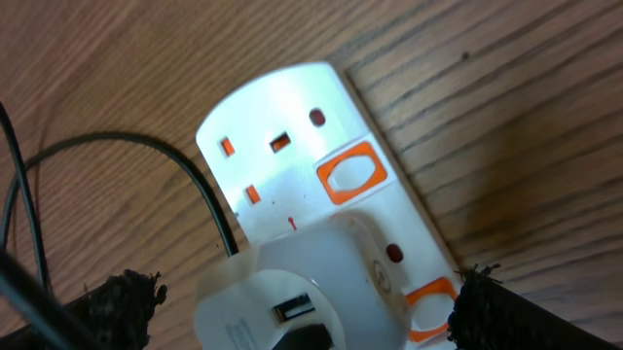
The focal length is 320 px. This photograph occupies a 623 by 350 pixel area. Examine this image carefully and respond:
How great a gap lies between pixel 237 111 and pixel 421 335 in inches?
4.17

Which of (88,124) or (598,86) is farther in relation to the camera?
(88,124)

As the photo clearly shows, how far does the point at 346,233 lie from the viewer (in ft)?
0.292

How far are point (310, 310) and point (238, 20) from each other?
13.1 centimetres

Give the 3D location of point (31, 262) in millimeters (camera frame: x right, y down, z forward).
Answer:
(-216, 70, 244)

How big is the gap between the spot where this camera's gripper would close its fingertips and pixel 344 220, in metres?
0.023

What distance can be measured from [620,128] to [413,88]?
0.216ft

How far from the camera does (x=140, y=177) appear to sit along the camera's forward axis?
0.187 metres

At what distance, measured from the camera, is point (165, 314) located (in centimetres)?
19.4

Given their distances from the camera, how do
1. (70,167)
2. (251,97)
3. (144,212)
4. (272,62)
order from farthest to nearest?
(70,167), (144,212), (272,62), (251,97)

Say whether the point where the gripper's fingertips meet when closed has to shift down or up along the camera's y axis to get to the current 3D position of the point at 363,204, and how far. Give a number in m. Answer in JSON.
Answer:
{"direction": "up", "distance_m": 0.024}

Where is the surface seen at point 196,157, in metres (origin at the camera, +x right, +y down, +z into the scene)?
(-0.060, -0.009, 0.169)

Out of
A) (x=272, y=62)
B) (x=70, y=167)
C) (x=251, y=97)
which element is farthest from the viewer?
(x=70, y=167)

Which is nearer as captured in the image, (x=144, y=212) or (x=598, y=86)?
(x=598, y=86)

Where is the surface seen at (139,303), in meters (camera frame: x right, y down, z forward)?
(-0.047, 0.036, 0.087)

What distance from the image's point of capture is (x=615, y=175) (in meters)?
0.102

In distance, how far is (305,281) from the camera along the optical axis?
84mm

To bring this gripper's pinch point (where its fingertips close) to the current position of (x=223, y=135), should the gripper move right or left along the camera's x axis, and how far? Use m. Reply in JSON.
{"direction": "left", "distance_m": 0.035}

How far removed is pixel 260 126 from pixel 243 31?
5.7cm

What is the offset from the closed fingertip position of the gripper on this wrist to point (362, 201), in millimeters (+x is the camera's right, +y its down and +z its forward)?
(19, -25, 16)

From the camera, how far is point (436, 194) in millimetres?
124

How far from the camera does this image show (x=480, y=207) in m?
0.119

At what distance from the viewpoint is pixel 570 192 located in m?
0.107

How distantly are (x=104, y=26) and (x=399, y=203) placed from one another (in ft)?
0.636

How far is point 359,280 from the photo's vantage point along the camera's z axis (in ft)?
0.268

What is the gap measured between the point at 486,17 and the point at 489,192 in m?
0.063

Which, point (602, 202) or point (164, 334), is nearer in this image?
point (602, 202)
